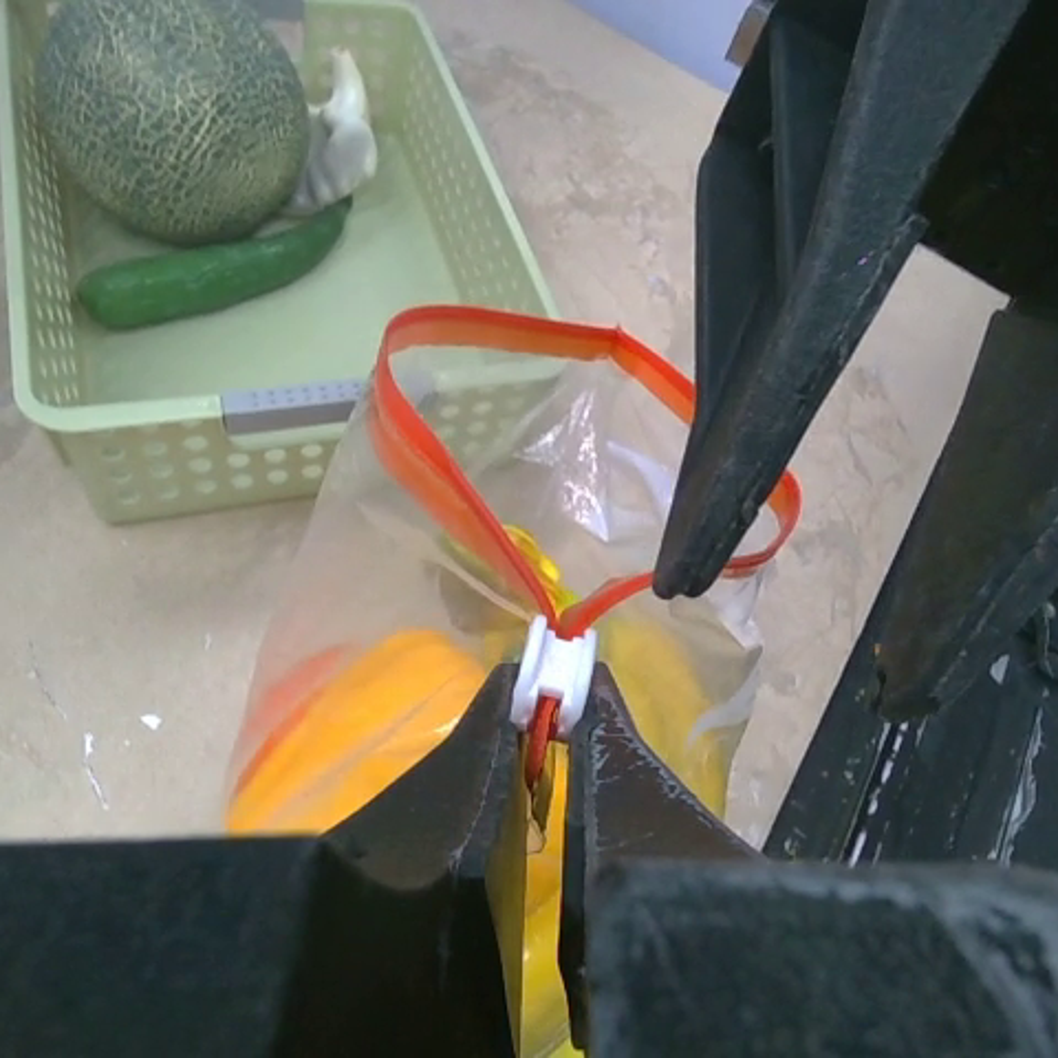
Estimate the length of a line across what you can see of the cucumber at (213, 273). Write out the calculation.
Physical span ≈ 13.2 cm
Edges: (87, 308), (338, 239)
Apparent span = √((338 − 87)² + (308 − 239)²) = 260 px
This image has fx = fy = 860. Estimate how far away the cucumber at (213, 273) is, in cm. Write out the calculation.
Distance from the camera = focal length × physical span ÷ apparent span = 860 × 13.2 ÷ 260 = 43.7 cm
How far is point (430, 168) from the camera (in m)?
0.49
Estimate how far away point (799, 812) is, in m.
0.38
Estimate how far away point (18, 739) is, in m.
0.31
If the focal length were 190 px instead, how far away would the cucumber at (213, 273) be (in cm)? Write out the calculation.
Distance from the camera = focal length × physical span ÷ apparent span = 190 × 13.2 ÷ 260 = 9.6 cm
